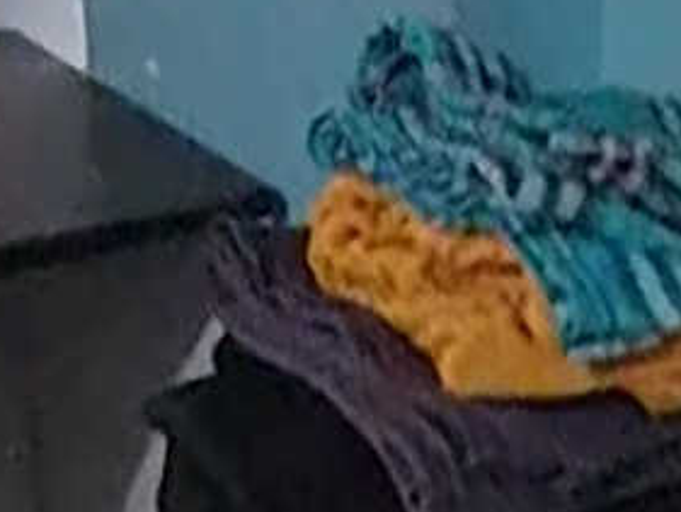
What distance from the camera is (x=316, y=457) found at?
0.626 metres

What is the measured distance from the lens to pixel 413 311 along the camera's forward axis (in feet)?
2.005

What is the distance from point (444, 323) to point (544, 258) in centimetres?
4.8

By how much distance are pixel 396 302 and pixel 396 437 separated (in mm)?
54

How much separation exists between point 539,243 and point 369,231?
10.1 cm

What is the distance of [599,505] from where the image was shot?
1.889ft

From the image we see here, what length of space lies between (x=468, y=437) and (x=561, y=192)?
80mm

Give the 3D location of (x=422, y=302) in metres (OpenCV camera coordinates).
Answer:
(0.026, 0.015, 0.611)

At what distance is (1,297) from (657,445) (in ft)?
1.281

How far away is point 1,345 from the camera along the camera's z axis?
901mm

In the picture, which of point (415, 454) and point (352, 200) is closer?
point (415, 454)

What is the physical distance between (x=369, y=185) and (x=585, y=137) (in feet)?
0.366

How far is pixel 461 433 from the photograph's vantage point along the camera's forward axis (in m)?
0.576

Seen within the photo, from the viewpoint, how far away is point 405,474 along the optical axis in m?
0.576

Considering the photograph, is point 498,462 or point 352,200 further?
point 352,200

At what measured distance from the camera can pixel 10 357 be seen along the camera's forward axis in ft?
2.993

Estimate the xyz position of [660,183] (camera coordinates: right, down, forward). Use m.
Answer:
(0.094, -0.021, 0.565)

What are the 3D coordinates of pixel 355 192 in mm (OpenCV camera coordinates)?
(5, -21, 648)

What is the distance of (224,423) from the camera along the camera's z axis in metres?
0.694

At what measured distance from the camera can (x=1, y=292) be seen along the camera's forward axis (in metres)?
0.876
